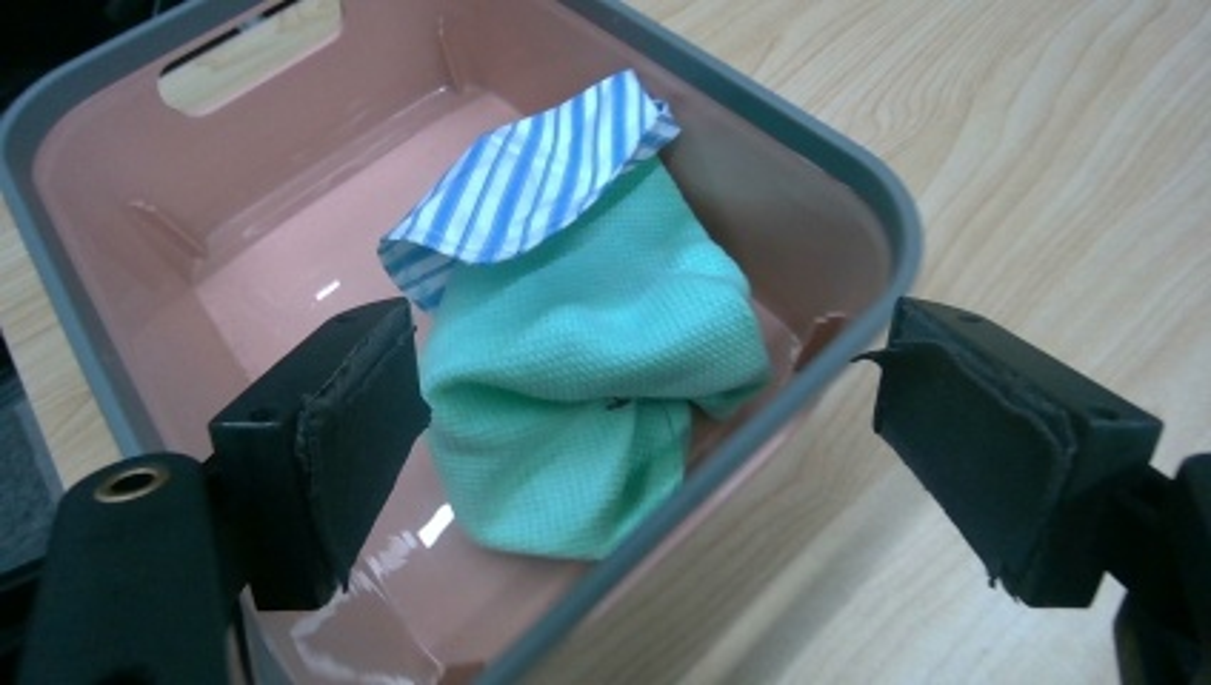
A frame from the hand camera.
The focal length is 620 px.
(1) Give me the longest visible dimension of the blue-and-white striped cloth at [535, 169].
Options: 3 centimeters | 10 centimeters | 5 centimeters
Solution: 10 centimeters
(2) Can you tell how far the blue-and-white striped cloth at [535, 169] is from the camera?
Options: 88 centimeters | 42 centimeters | 20 centimeters | 184 centimeters
Solution: 20 centimeters
